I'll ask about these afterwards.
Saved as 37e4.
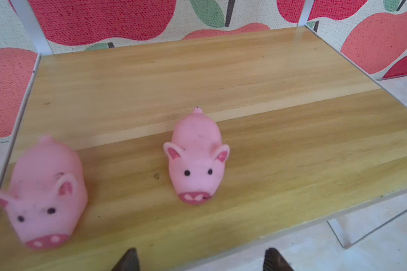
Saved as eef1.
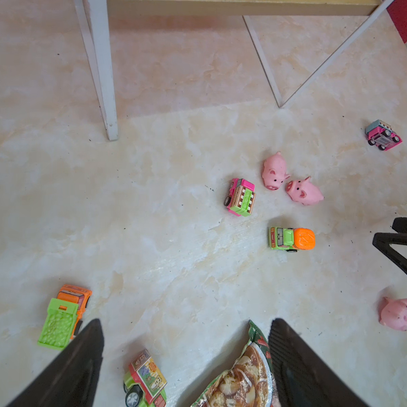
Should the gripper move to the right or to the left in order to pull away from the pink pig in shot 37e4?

Right

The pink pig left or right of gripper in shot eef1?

Right

